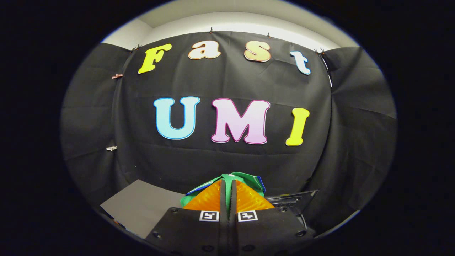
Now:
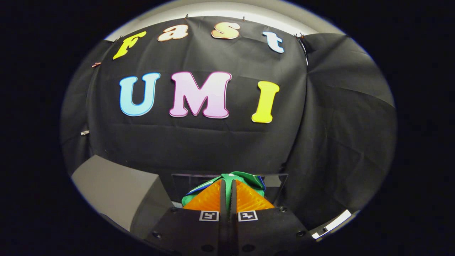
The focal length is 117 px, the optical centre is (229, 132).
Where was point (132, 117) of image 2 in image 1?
[171, 141]
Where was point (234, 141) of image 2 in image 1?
[270, 163]
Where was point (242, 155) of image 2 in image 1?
[276, 175]
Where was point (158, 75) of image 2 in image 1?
[198, 100]
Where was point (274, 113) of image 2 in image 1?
[305, 136]
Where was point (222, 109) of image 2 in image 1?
[262, 136]
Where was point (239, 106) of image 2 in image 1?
[276, 132]
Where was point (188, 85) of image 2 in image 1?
[230, 113]
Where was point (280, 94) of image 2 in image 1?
[310, 118]
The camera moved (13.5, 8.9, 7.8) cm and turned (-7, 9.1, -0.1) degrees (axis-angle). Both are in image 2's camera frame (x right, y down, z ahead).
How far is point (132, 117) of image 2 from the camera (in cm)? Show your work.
Match in image 1: (171, 141)
Lens distortion: too large to triangulate
Depth: about 58.0 cm
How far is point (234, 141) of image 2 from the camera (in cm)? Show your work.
Match in image 1: (270, 163)
Lens distortion: too large to triangulate
Depth: about 76.5 cm
